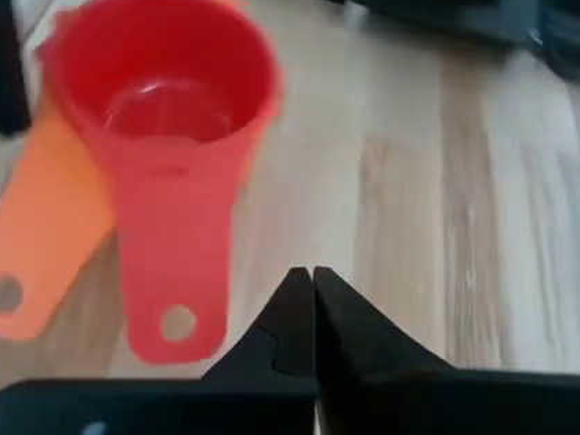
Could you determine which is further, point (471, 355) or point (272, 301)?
point (471, 355)

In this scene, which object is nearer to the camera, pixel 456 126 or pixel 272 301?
pixel 272 301

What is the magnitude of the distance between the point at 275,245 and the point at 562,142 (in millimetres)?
186

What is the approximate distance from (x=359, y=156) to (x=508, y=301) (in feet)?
0.31

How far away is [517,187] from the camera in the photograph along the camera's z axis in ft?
0.79

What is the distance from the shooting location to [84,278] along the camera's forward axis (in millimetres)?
161

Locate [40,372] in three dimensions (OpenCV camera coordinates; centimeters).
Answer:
(-8.2, 5.1, 14.3)

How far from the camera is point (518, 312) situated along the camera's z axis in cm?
20.4

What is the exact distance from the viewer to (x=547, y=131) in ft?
0.87

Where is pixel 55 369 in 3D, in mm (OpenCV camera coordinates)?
(-78, 51, 144)

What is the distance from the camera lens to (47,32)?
8.16 inches

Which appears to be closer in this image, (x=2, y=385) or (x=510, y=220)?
(x=2, y=385)

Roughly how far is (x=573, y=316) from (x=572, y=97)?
14.8cm

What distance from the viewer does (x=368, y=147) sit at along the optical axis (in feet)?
0.74

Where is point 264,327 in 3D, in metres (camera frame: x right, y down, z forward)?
(-0.004, 0.018, 0.074)

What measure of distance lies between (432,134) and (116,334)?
0.599 feet

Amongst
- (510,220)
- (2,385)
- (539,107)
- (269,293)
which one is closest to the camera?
(2,385)

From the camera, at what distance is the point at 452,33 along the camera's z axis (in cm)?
27.0

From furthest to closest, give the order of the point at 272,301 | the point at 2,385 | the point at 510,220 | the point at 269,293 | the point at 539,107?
the point at 539,107
the point at 510,220
the point at 269,293
the point at 2,385
the point at 272,301

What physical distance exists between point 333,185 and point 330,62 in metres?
0.08

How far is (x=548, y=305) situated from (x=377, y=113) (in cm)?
12.1

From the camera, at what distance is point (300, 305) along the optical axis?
0.276ft

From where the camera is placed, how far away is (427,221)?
214mm
